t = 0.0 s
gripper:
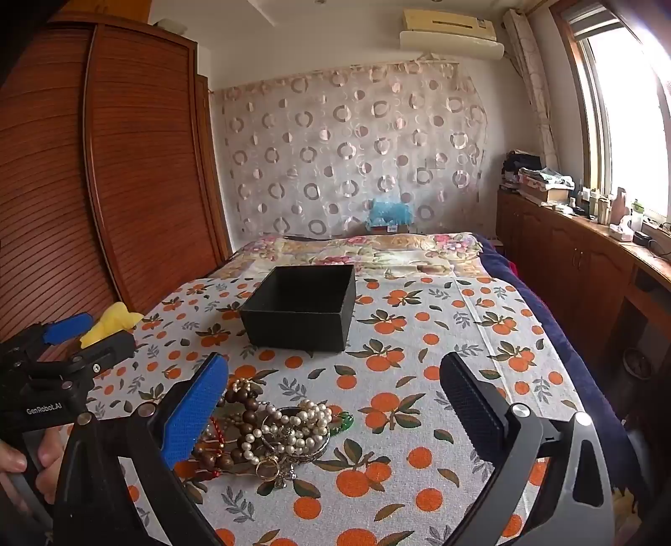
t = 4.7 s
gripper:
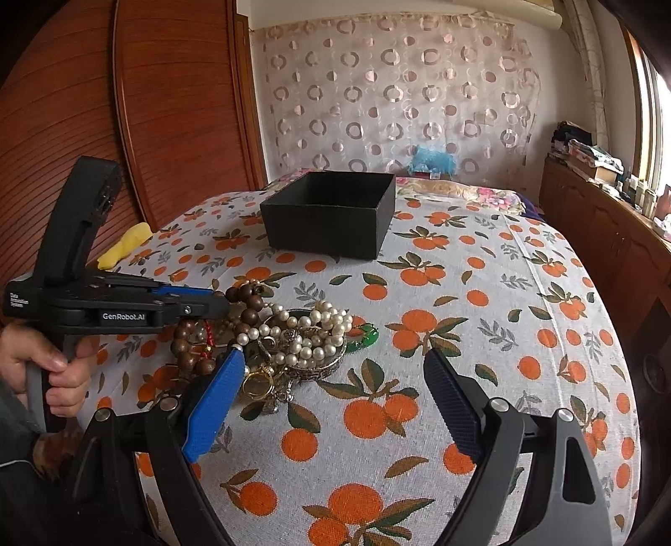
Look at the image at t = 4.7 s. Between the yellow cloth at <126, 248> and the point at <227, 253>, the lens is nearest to the point at <227, 253>.
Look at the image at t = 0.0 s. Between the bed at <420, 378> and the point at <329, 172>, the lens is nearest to the bed at <420, 378>.
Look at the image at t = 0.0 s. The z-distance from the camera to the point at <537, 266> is 1.32 m.
